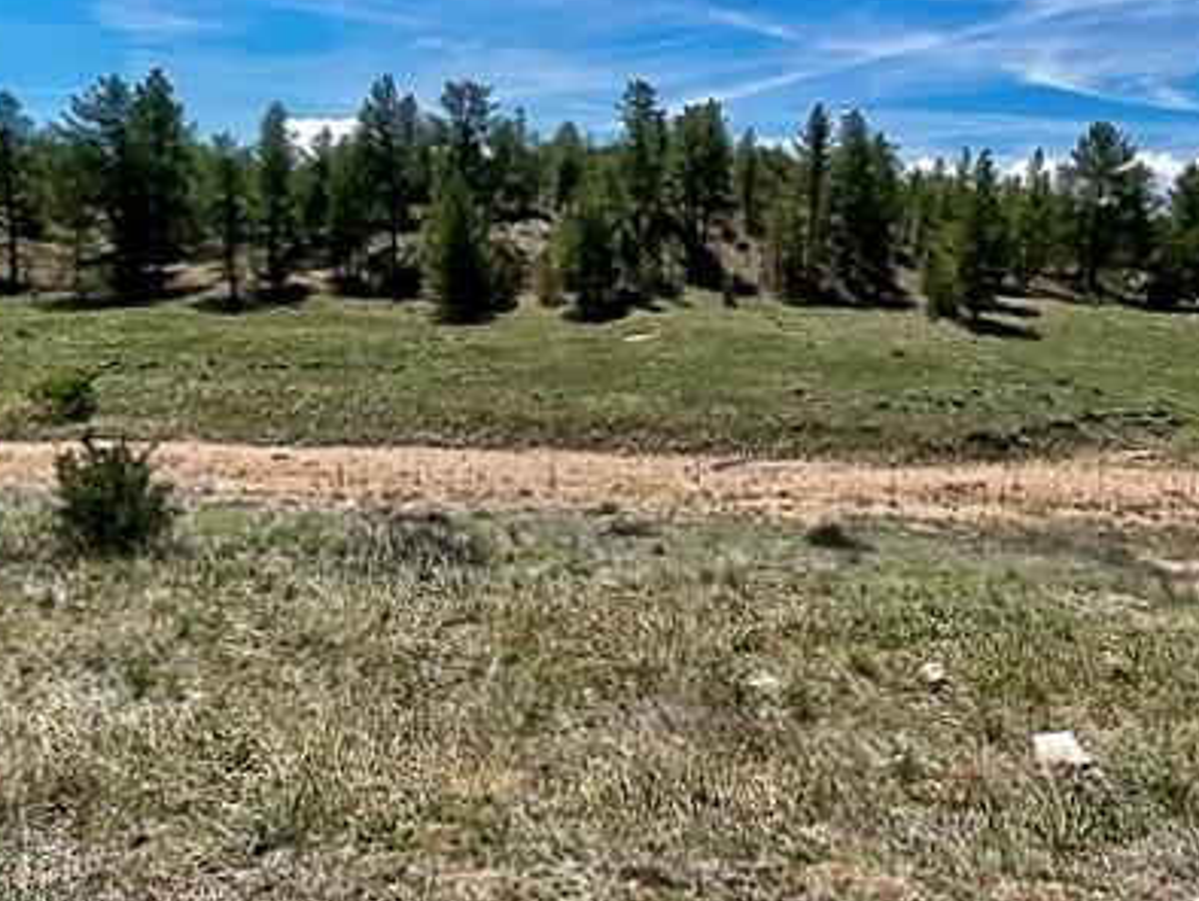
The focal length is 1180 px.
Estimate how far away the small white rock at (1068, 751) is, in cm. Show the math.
Edges: (1033, 757), (1095, 757)
True size: about 36.7 cm
Size in the image = 1095 - 1033 = 62 px
Distance from the camera = focal length * true size / size in the image = 1180 * 36.7 / 62 = 698.5 cm
